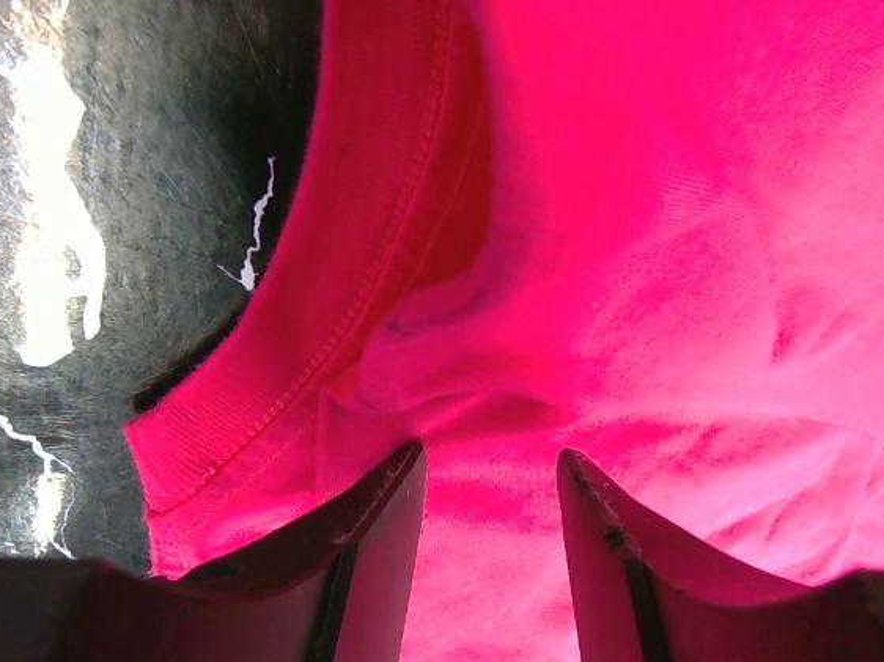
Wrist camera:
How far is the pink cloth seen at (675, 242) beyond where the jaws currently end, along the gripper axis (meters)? 0.029 meters
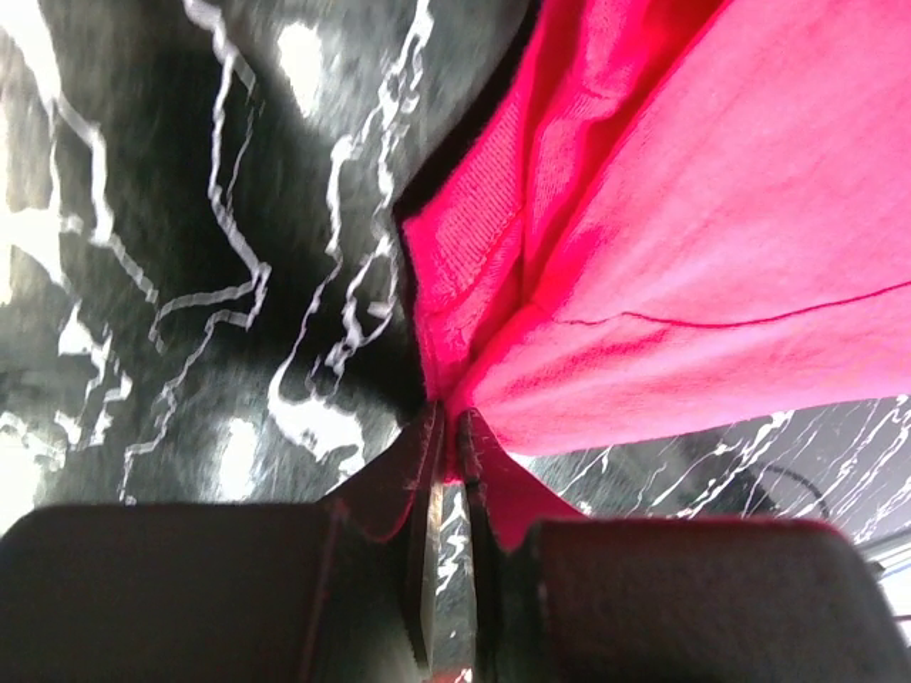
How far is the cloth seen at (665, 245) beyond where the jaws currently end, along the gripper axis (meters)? 0.031 meters
